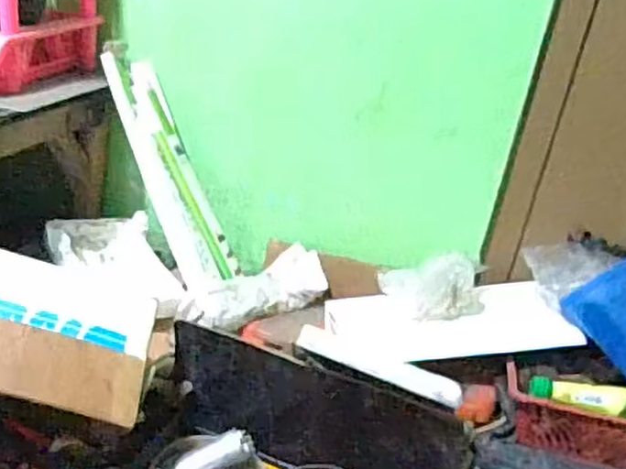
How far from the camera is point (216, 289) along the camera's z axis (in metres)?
1.167

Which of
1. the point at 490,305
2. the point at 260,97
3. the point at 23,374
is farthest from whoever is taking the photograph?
the point at 260,97

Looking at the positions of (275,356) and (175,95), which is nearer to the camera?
(275,356)

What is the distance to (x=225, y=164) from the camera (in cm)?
128.5

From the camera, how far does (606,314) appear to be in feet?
3.464

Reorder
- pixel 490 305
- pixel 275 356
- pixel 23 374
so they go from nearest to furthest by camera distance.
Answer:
pixel 23 374 < pixel 275 356 < pixel 490 305

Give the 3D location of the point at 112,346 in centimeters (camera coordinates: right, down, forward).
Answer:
(-26.0, 14.5, 85.2)

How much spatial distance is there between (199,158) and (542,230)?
1.920 ft

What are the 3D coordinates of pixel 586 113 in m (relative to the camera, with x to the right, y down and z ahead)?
(0.376, -0.169, 1.138)

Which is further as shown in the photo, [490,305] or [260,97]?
[260,97]

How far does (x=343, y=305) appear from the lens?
3.656 feet

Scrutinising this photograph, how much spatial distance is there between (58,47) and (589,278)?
905mm

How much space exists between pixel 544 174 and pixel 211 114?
21.66 inches

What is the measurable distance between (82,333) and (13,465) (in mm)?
277

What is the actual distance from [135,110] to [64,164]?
17.2 centimetres

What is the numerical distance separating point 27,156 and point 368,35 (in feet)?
1.959

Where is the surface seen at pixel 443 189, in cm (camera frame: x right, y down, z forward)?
(19.5, -6.8, 119.8)

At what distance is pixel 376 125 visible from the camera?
119.6 centimetres

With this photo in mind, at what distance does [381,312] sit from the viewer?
1.094 metres

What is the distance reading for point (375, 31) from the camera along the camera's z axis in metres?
1.153

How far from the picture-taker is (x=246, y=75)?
1.231 m

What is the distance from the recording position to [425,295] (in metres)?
1.068
